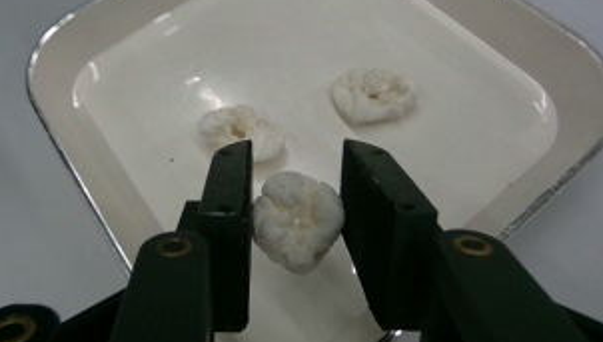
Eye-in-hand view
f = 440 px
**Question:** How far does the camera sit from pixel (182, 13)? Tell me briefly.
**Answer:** From where the picture was taken, pixel (182, 13) is about 172mm away.

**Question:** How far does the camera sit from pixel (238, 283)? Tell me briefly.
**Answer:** From where the picture was taken, pixel (238, 283) is about 72mm away.

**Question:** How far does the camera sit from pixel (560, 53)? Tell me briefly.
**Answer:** From where the picture was taken, pixel (560, 53) is about 145mm away.

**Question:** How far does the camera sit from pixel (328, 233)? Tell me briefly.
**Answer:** From where the picture was taken, pixel (328, 233) is about 90mm away.

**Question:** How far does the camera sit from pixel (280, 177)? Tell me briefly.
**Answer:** From where the picture was taken, pixel (280, 177) is about 97mm away.

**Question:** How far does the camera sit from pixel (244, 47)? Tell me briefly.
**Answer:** From where the picture was taken, pixel (244, 47) is about 163mm away.

